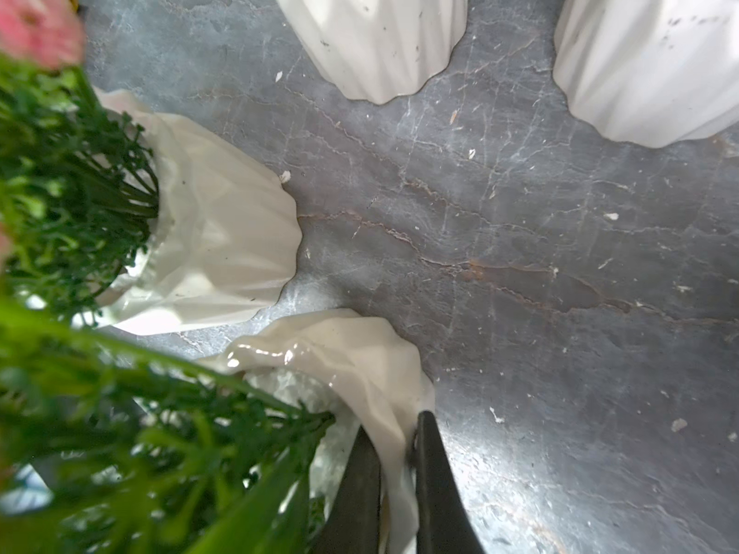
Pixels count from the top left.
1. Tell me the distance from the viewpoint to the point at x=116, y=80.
The point at x=116, y=80 sits about 22.8 centimetres away.
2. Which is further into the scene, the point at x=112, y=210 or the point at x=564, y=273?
The point at x=564, y=273 sits farther back.
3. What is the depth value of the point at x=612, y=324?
Its depth is about 13.5 centimetres.
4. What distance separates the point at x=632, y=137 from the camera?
About 13.0 centimetres from the camera.
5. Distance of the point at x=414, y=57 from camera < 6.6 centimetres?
Nope
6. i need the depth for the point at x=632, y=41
Maybe 9.5 centimetres.
